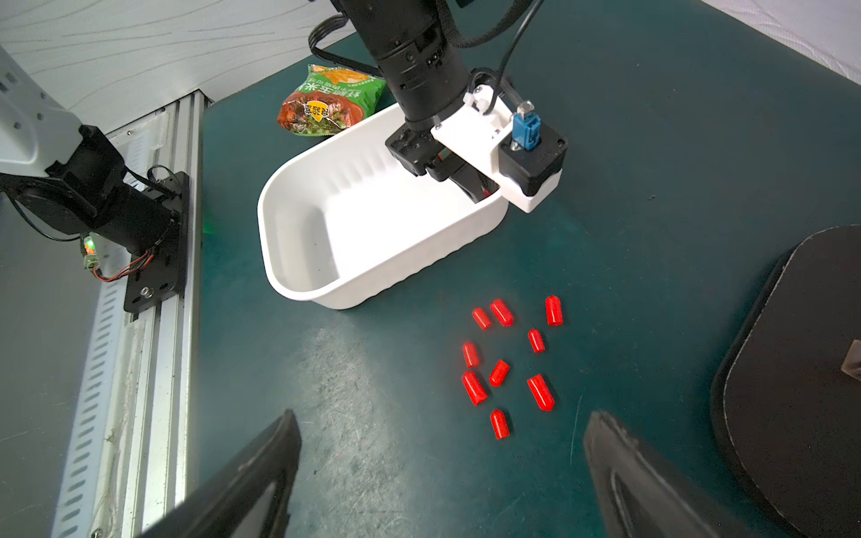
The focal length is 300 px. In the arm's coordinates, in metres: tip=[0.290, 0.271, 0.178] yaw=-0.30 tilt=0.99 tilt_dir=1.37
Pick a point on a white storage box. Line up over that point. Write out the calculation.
White storage box: at (298, 261)
Where the gripper would land: (473, 444)
Error right in the image ≈ -0.177 m
Error up in the image ≈ 0.158 m
Image right, in the arm's axes = (cos(yaw), sin(yaw)) = (cos(-0.30), sin(-0.30)) = (0.955, -0.296)
Image up, in the arm's axes = (-sin(yaw), cos(yaw)) = (0.296, 0.955)
Move = error right × image right + error up × image up = -0.177 × (0.955, -0.296) + 0.158 × (0.296, 0.955) = (-0.122, 0.203) m
New position = tip + move = (0.290, 0.271) + (-0.122, 0.203) = (0.168, 0.474) m
Distance to move = √((-0.122)² + 0.203²) = 0.237 m
Already lined up (within 0.02 m)? 0.237 ≥ 0.02, so no
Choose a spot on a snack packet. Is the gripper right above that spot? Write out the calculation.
Snack packet: at (325, 107)
Where the gripper would land: (473, 444)
Error right in the image ≈ -0.168 m
Error up in the image ≈ 0.355 m
Image right, in the arm's axes = (cos(yaw), sin(yaw)) = (cos(-0.30), sin(-0.30)) = (0.955, -0.296)
Image up, in the arm's axes = (-sin(yaw), cos(yaw)) = (0.296, 0.955)
Move = error right × image right + error up × image up = -0.168 × (0.955, -0.296) + 0.355 × (0.296, 0.955) = (-0.055, 0.389) m
New position = tip + move = (0.290, 0.271) + (-0.055, 0.389) = (0.235, 0.660) m
Distance to move = √((-0.055)² + 0.389²) = 0.393 m
Lined up (within 0.02 m)? 0.393 ≥ 0.02, so no
